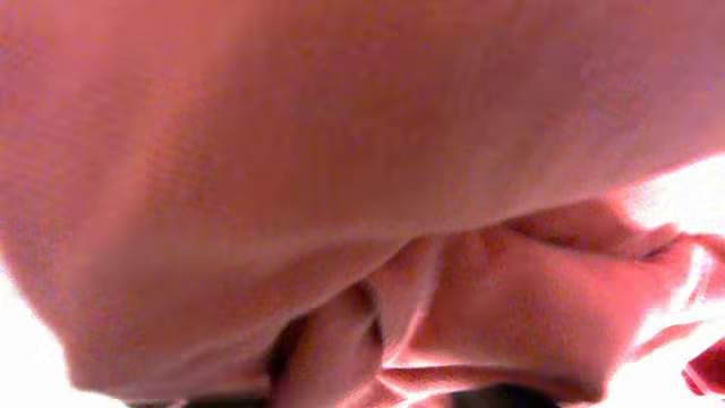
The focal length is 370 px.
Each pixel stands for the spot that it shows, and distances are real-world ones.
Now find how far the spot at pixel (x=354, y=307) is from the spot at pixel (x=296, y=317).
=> roughly 1.1cm
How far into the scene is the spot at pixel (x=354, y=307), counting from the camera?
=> roughly 7.2cm
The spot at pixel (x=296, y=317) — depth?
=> roughly 7.2cm
